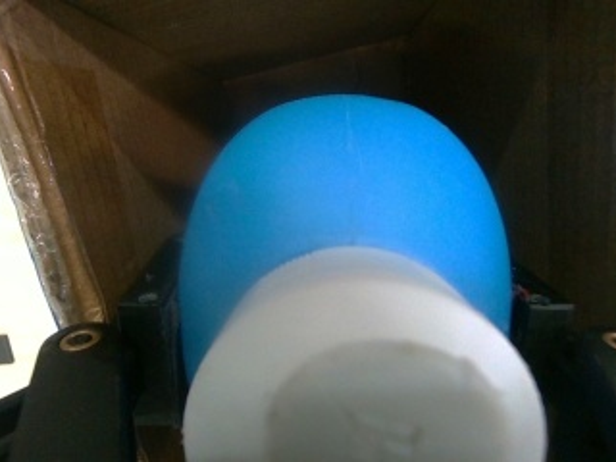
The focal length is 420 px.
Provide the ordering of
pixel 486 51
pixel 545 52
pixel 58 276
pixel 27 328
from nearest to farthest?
pixel 58 276 < pixel 545 52 < pixel 486 51 < pixel 27 328

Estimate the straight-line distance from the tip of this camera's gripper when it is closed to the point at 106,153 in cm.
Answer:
5.9

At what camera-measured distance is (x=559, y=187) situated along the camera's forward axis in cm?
7.9

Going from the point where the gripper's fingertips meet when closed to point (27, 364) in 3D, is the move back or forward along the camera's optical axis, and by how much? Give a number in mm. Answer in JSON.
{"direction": "forward", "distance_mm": 165}

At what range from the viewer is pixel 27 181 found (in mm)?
64

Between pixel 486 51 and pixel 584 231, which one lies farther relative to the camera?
pixel 486 51

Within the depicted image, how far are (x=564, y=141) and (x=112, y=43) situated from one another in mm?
99

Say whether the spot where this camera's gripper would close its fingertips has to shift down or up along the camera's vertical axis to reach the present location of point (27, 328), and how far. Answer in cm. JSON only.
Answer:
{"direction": "down", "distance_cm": 5.9}

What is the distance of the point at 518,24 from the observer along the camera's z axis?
9.7cm

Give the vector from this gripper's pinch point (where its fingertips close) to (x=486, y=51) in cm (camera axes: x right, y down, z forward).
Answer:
(4.5, -5.6, 0.1)

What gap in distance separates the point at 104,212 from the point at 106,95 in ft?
0.103

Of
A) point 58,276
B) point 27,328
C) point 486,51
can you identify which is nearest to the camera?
point 58,276

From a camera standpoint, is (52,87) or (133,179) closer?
(52,87)

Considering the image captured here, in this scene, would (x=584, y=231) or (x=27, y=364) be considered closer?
(x=584, y=231)

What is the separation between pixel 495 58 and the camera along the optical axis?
110 millimetres

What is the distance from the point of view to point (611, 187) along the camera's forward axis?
0.071m

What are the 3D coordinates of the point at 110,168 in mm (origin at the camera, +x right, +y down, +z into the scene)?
(-42, -13, 87)

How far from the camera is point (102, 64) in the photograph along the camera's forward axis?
0.090 meters

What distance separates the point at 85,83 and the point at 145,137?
22mm

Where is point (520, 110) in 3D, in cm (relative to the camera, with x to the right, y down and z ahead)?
(4.9, -2.8, 9.8)

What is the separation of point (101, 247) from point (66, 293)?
0.010 m

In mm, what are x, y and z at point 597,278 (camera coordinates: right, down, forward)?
(45, 7, 68)

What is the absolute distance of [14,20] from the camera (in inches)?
2.51

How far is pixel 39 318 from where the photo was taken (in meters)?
0.270

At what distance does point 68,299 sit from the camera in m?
0.063
